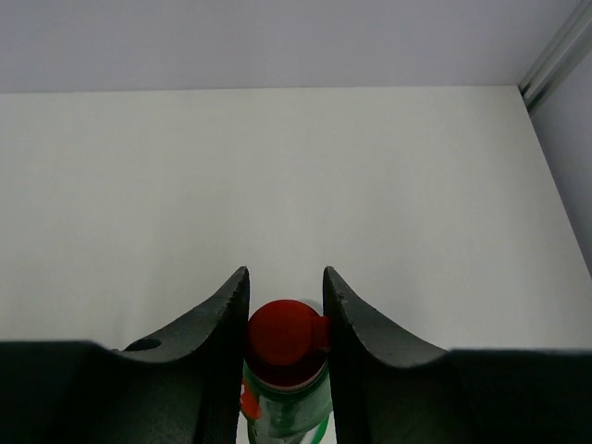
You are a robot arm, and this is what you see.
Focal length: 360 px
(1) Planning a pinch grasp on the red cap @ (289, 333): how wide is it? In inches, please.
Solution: Roughly 1.0 inches.
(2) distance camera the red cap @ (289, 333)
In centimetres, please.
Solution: I'd say 11.0 centimetres.
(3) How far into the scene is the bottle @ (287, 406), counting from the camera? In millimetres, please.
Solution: 123 millimetres from the camera.
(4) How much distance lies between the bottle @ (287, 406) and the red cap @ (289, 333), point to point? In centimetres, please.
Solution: About 3.2 centimetres, straight-line.
